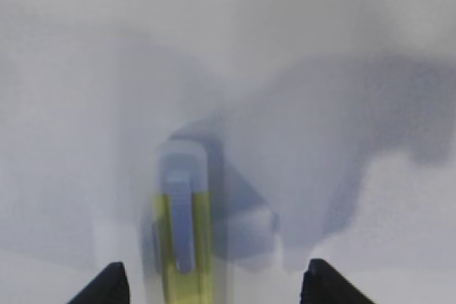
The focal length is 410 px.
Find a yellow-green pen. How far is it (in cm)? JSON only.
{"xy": [181, 199], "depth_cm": 11.0}
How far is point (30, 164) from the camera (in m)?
0.119
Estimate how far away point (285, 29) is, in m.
0.103
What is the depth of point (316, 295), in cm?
10.3
